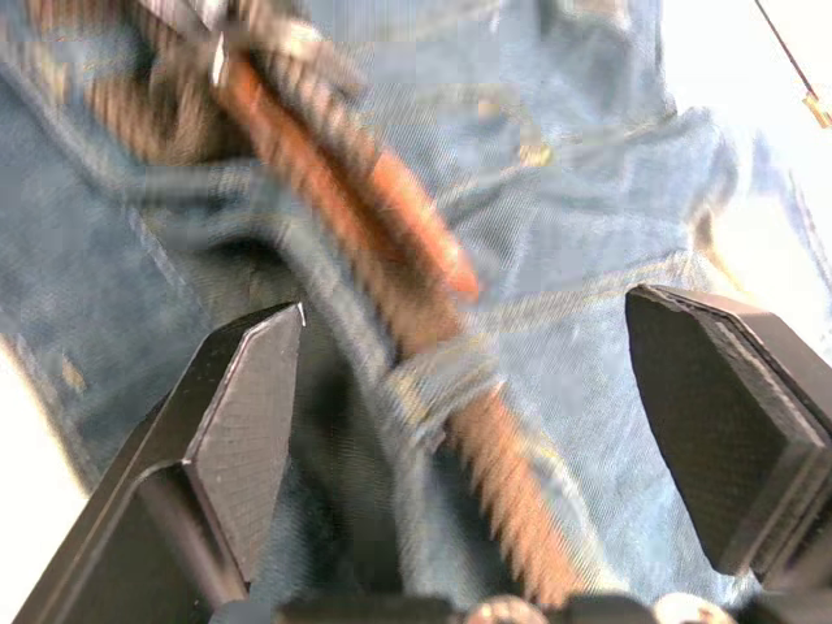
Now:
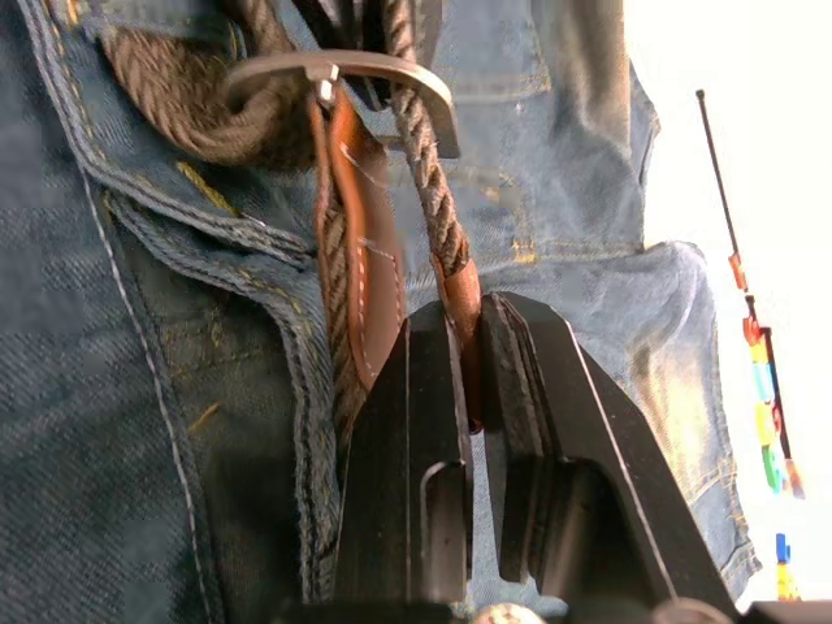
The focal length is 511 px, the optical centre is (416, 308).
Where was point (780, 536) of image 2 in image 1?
out of view
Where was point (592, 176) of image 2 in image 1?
[593, 59]
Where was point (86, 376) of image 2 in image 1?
[162, 345]
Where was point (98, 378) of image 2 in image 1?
[171, 345]
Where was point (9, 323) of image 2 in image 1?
[95, 317]
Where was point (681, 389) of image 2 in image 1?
[765, 247]
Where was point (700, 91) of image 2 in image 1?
out of view
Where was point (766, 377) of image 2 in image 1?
out of view
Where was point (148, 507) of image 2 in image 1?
hidden
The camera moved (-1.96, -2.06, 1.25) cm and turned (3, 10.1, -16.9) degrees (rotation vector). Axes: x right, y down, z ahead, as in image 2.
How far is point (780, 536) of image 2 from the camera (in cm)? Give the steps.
Same point in image 1: out of view, so can't triangulate
Depth by eye ~ 51.2 cm
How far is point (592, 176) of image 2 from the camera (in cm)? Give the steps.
Same point in image 1: (593, 59)
Lens distortion: small
With the camera's turn undone = (593, 59) rotated by (-3, -10.1, 16.9) degrees = (551, 148)
Shift in x = 551 - 592 = -41 px
Pixels from centre = 551 - 416 = 135 px
Depth = (focal length * move right - pixels from centre * move ahead) / shift = (511 * (-1.96) - 135 * 1.25) / (-41) = (-1001.56 - 168.75) / (-41) = -1170.31 / (-41) = 28.5 cm
